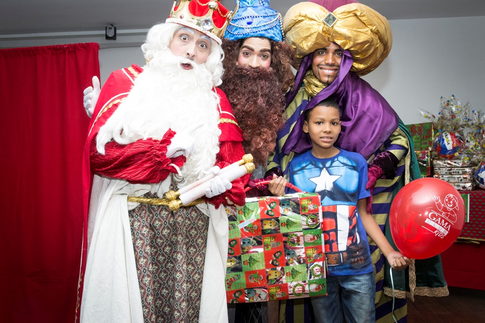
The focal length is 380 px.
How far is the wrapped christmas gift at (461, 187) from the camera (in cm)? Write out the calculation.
Endpoints: (452, 185), (475, 184)
Real size ≈ 25.0 cm
Apparent size = √((475 − 452)² + (185 − 184)²) = 23 px
Depth = focal length × real size ÷ apparent size = 380 × 25.0 ÷ 23 = 413.0 cm
